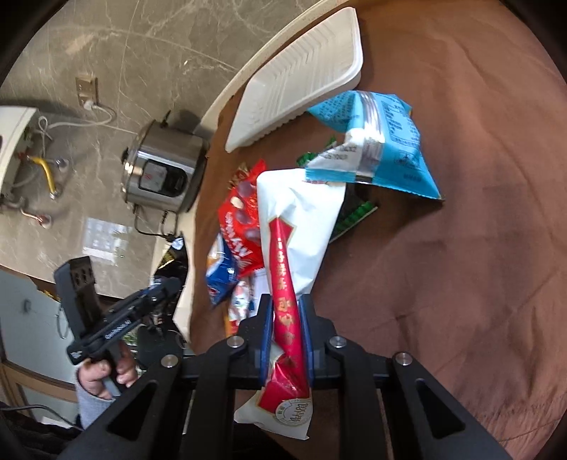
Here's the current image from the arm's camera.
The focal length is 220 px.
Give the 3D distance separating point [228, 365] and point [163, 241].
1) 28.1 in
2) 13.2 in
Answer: 1
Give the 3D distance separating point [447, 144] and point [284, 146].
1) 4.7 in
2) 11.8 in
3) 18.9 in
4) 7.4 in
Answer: 4
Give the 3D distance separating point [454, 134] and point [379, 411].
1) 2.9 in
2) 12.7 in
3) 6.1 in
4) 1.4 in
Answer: 3
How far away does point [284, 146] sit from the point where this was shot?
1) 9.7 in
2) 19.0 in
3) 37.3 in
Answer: 1
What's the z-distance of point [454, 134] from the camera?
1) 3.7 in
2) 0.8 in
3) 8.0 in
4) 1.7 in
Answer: 1
